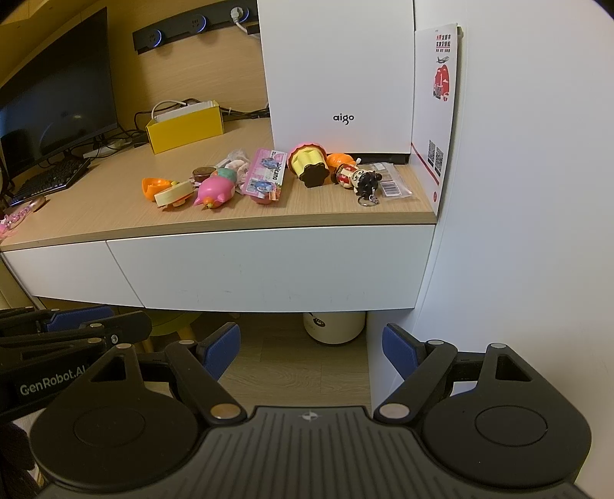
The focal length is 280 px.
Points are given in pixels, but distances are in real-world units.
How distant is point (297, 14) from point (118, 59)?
777mm

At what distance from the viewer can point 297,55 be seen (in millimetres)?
327

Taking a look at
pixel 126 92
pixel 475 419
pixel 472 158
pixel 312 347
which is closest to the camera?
pixel 475 419

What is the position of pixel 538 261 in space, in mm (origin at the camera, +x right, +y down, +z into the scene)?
(148, 2, 144)

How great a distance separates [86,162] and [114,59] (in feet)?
1.22

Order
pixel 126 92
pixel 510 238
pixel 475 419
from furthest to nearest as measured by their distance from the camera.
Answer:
pixel 126 92, pixel 510 238, pixel 475 419

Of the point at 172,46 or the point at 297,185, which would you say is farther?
the point at 172,46

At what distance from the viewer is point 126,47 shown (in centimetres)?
60.3

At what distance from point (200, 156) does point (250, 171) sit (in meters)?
0.26

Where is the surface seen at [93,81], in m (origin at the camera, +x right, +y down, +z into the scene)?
(-0.651, -0.536, 0.565)

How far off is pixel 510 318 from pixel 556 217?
0.09m

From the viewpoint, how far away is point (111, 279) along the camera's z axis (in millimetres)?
427

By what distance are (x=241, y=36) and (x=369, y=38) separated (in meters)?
0.53

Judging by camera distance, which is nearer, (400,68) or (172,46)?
(400,68)

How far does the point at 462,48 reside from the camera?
186 mm

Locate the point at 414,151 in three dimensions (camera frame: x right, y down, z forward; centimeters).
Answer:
(15.6, -15.8, 38.8)

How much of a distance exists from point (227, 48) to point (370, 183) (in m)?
0.67

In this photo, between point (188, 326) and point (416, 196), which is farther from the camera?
point (188, 326)

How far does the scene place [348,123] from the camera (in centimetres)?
39.1

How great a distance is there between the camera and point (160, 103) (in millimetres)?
732

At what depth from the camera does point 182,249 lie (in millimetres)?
372

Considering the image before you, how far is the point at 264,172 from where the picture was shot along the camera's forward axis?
1.209ft

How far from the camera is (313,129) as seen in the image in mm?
401
